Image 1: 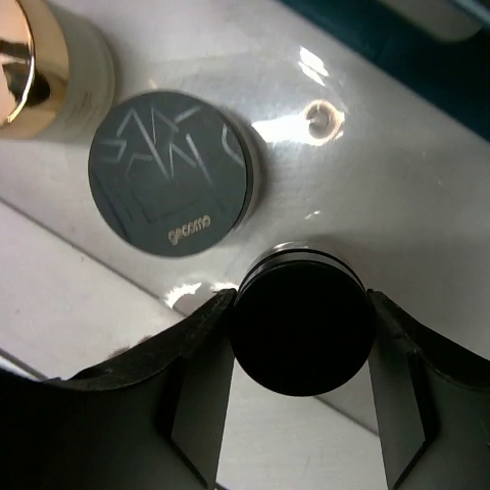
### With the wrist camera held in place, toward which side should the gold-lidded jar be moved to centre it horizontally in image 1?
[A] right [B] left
[A] right

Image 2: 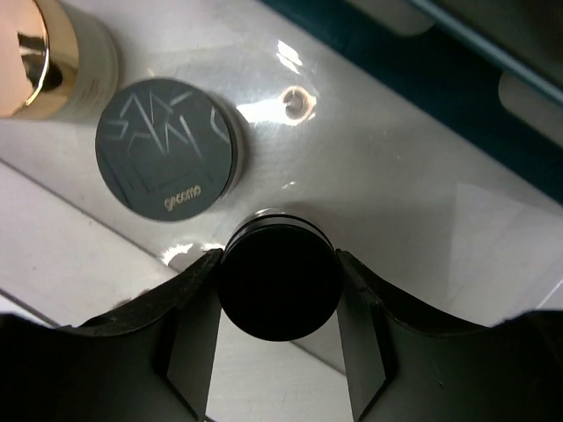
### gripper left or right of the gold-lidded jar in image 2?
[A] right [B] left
[A] right

